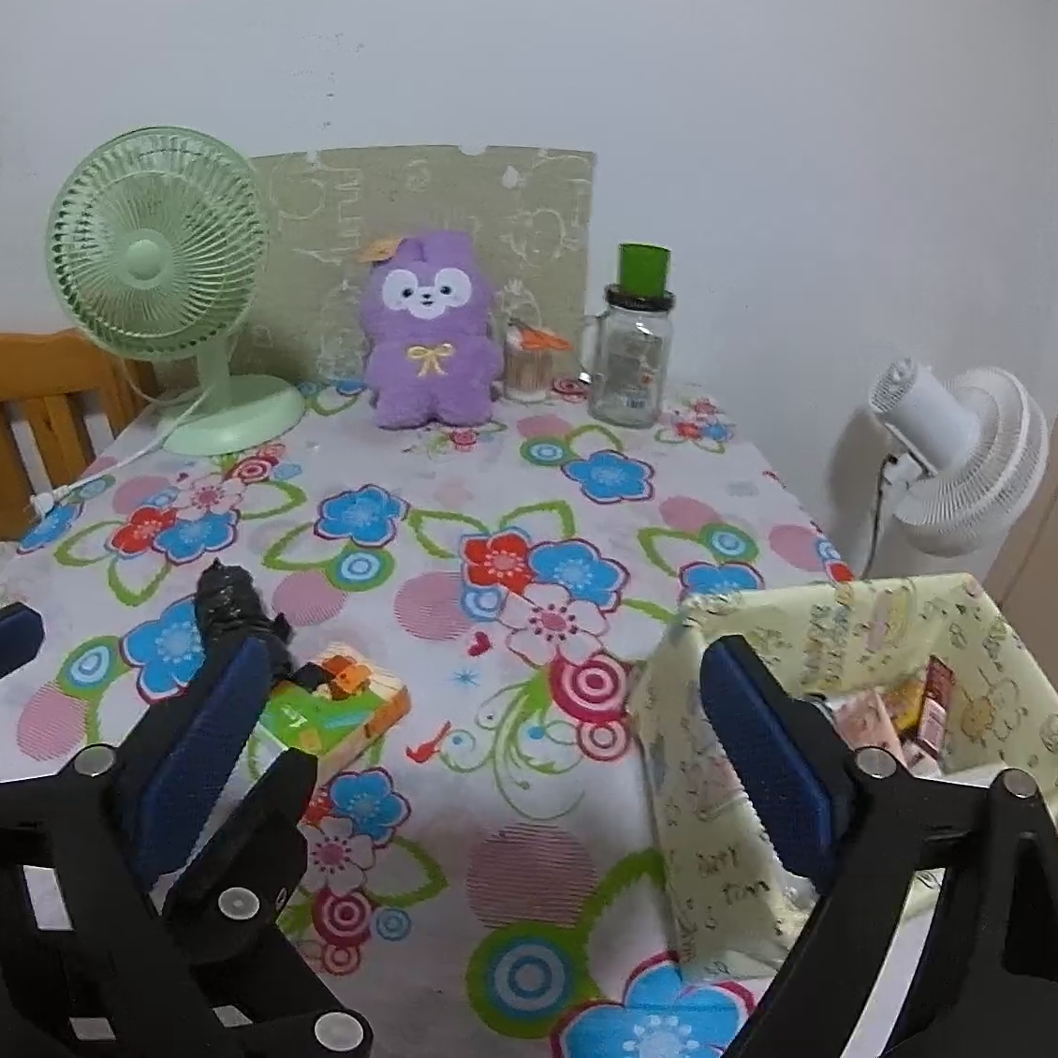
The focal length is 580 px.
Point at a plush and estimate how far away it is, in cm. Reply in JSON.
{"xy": [428, 299], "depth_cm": 56.0}
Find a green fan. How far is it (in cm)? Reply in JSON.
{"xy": [157, 236], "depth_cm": 38.1}
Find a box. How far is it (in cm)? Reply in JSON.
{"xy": [740, 912], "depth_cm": 13.0}
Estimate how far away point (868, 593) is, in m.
0.235
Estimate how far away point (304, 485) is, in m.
0.488
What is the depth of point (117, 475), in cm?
49.6
